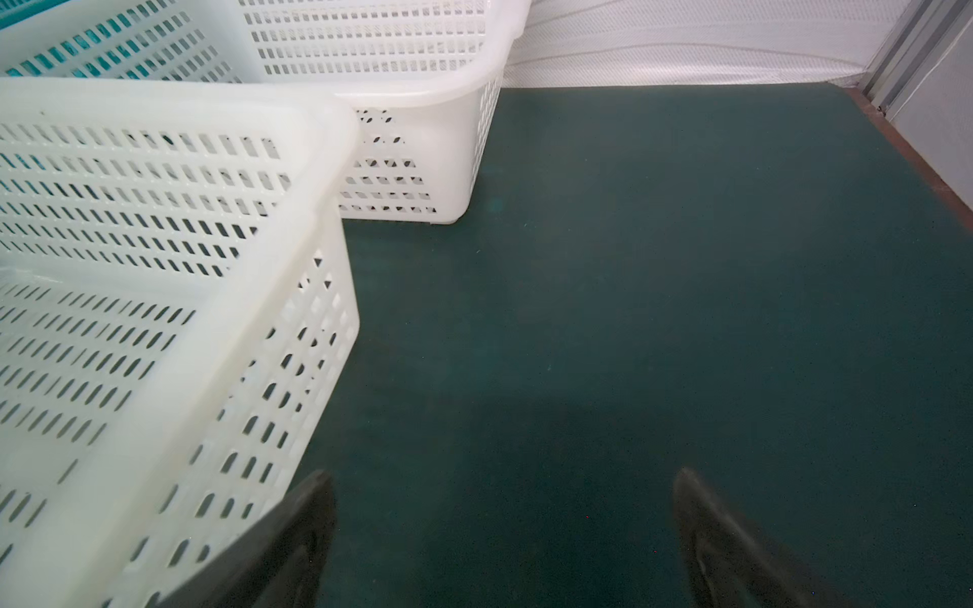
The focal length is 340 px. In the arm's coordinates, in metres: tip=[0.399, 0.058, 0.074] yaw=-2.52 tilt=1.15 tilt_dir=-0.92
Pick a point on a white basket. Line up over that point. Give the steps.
White basket: pixel (147, 174)
Spot straight below the gripper: (509, 519)
Gap right in the image ≈ -0.175 m
Gap up in the image ≈ 0.132 m
Image right, in the arm's axes = (cos(yaw), sin(yaw)) = (cos(-2.52), sin(-2.52)) = (-0.813, -0.582)
Image up, in the arm's axes = (-sin(yaw), cos(yaw)) = (0.582, -0.813)
Move = gap right * image right + gap up * image up = -0.175 * (-0.813, -0.582) + 0.132 * (0.582, -0.813) = (0.219, -0.005) m
Goal = tip + move = (0.399, 0.058) + (0.219, -0.005) = (0.618, 0.053) m
Length of the move = sqrt(0.219^2 + (-0.005)^2) = 0.219 m
Lined up to begin with (within 0.02 m)? 0.219 >= 0.02, so no
